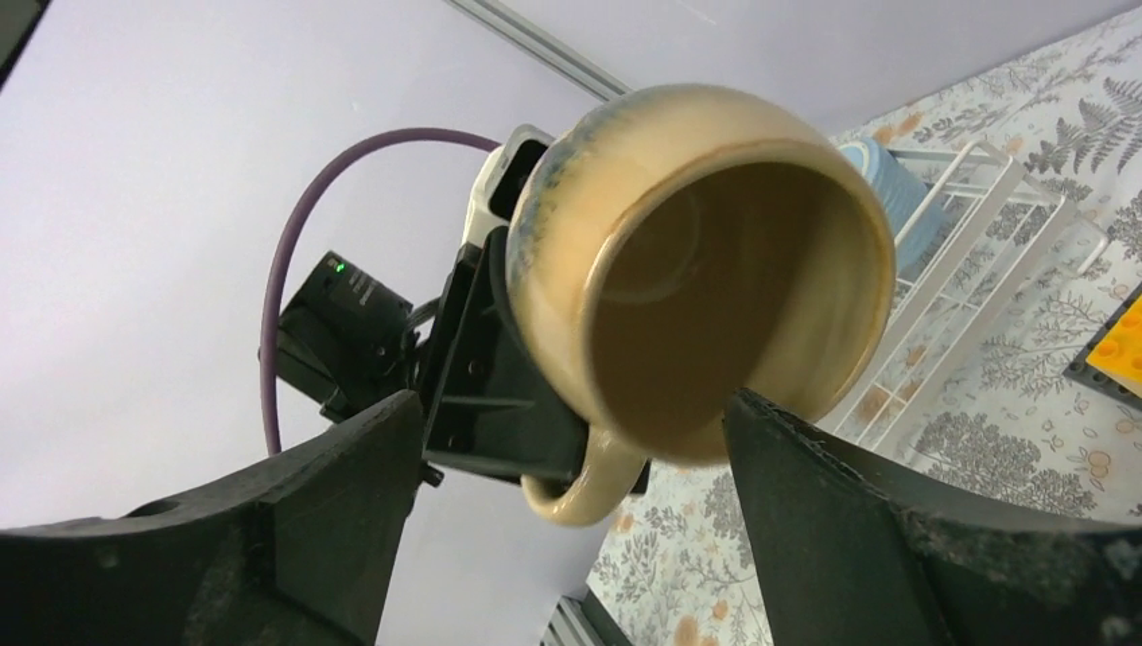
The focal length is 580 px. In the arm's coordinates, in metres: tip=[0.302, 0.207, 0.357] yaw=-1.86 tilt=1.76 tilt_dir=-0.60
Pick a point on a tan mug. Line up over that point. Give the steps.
Tan mug: pixel (703, 255)
Where the gripper would land: (617, 422)
Gap right in the image ≈ 0.036 m
Gap up in the image ≈ 0.057 m
Image right, in the arm's axes = (cos(yaw), sin(yaw)) = (cos(-1.86), sin(-1.86)) = (-0.285, -0.958)
Image up, in the arm's axes = (-sin(yaw), cos(yaw)) = (0.958, -0.285)
Move = gap right × image right + gap up × image up = 0.036 × (-0.285, -0.958) + 0.057 × (0.958, -0.285) = (0.044, -0.051) m
Goal = tip + move = (0.302, 0.207) + (0.044, -0.051) = (0.346, 0.156) m
Distance to move = √(0.044² + (-0.051)²) = 0.067 m
Lined up before moving (within 0.02 m)? 0.067 ≥ 0.02, so no
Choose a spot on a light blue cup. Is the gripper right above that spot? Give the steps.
Light blue cup: pixel (897, 187)
Where the gripper would land: (617, 422)
Gap right in the image ≈ 0.099 m
Gap up in the image ≈ 0.345 m
Image right, in the arm's axes = (cos(yaw), sin(yaw)) = (cos(-1.86), sin(-1.86)) = (-0.285, -0.958)
Image up, in the arm's axes = (-sin(yaw), cos(yaw)) = (0.958, -0.285)
Move = gap right × image right + gap up × image up = 0.099 × (-0.285, -0.958) + 0.345 × (0.958, -0.285) = (0.302, -0.193) m
Goal = tip + move = (0.302, 0.207) + (0.302, -0.193) = (0.604, 0.014) m
Distance to move = √(0.302² + (-0.193)²) = 0.358 m
Lined up (within 0.02 m)? 0.358 ≥ 0.02, so no
